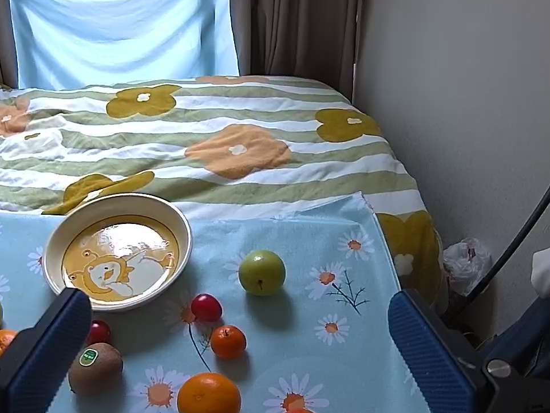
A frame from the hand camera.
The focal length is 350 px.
Give me the width of the small green fruit at pixel column 261, row 271, please.
A) 8.6 cm
B) 5.4 cm
C) 13.8 cm
B)
between the bowl at pixel column 121, row 248 and the small green fruit at pixel column 261, row 271 which is further from camera
A) the bowl
B) the small green fruit
A)
What's the length of the vector from the bowl at pixel column 121, row 248 to the kiwi at pixel column 95, row 369?
A) 65.2 cm
B) 10.4 cm
C) 19.2 cm
D) 35.4 cm
C)
Estimate how far from the lens the kiwi at pixel column 95, row 369 is.
A) 29.2 cm
B) 52.1 cm
A)
